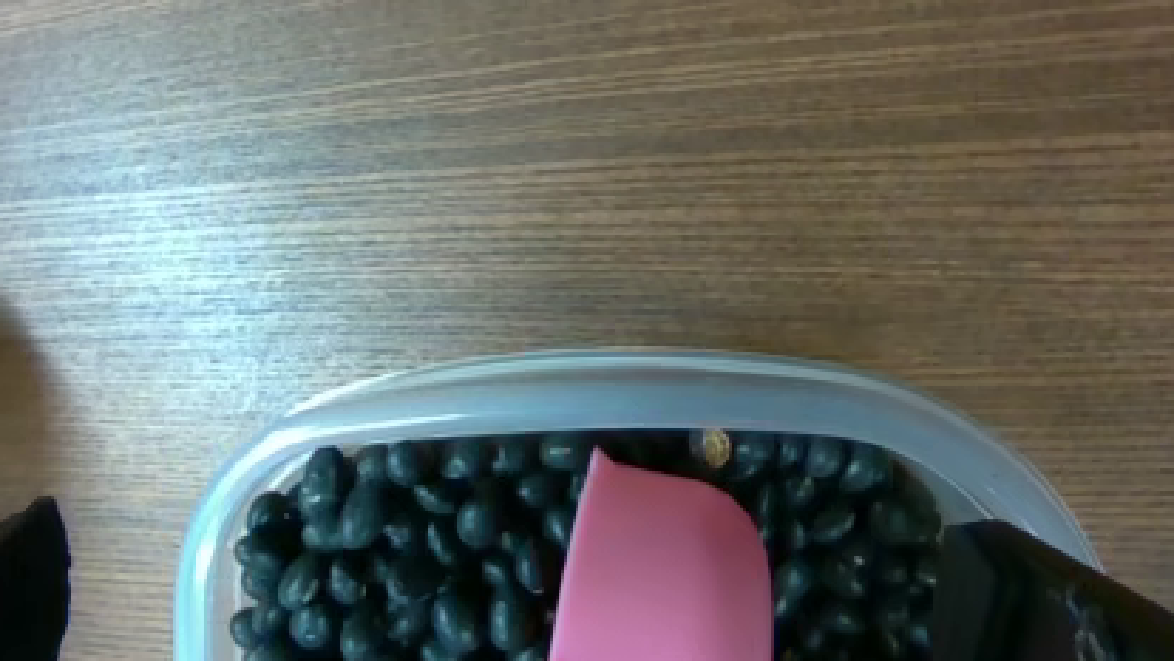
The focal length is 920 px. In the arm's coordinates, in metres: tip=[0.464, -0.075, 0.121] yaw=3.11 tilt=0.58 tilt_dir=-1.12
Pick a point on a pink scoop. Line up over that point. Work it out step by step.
Pink scoop: pixel (659, 648)
Going straight down, the gripper lands at: (633, 455)
Error right in the picture ≈ 0.007 m
Error up in the picture ≈ -0.026 m
Picture right, in the arm's axes = (cos(yaw), sin(yaw)) = (cos(3.11), sin(3.11)) = (-1.000, 0.032)
Picture up, in the arm's axes = (-sin(yaw), cos(yaw)) = (-0.032, -1.000)
Move = error right × picture right + error up × picture up = 0.007 × (-1.000, 0.032) + (-0.026) × (-0.032, -1.000) = (-0.006, 0.026) m
Target = tip + move = (0.464, -0.075) + (-0.006, 0.026) = (0.458, -0.049) m
Distance to move = √((-0.006)² + 0.026²) = 0.027 m
Lined up already (within 0.02 m)? 0.027 ≥ 0.02, so no
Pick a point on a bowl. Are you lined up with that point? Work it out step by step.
Bowl: pixel (545, 392)
Going straight down, the gripper lands at: (633, 455)
Error right in the picture ≈ -0.014 m
Error up in the picture ≈ 0.012 m
Picture right, in the arm's axes = (cos(yaw), sin(yaw)) = (cos(3.11), sin(3.11)) = (-1.000, 0.032)
Picture up, in the arm's axes = (-sin(yaw), cos(yaw)) = (-0.032, -1.000)
Move = error right × picture right + error up × picture up = -0.014 × (-1.000, 0.032) + 0.012 × (-0.032, -1.000) = (0.014, -0.012) m
Target = tip + move = (0.464, -0.075) + (0.014, -0.012) = (0.478, -0.087) m
Distance to move = √(0.014² + (-0.012)²) = 0.018 m
Lined up (within 0.02 m)? 0.018 < 0.02, so yes
